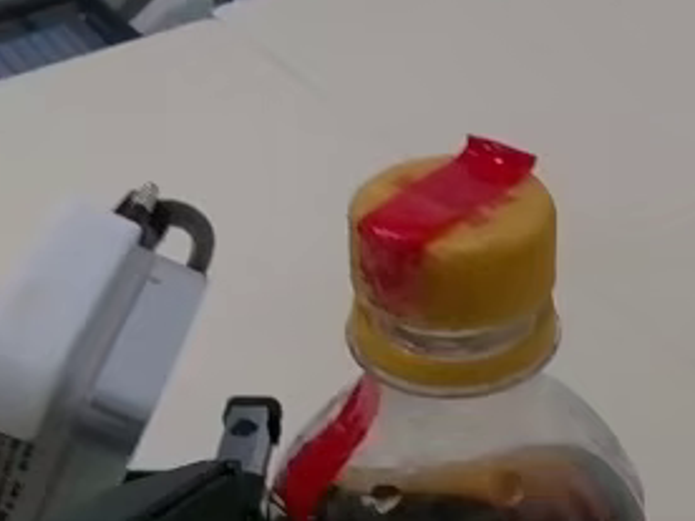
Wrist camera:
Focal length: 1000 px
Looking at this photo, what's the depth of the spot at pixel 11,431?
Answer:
14.1 cm
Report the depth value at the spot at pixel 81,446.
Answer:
14.6 cm
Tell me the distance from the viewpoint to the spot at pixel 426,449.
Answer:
15.5 cm
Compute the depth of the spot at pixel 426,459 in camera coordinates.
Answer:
15.5 cm
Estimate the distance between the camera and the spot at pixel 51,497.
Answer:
15.0 cm
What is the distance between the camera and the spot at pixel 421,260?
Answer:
13.6 cm
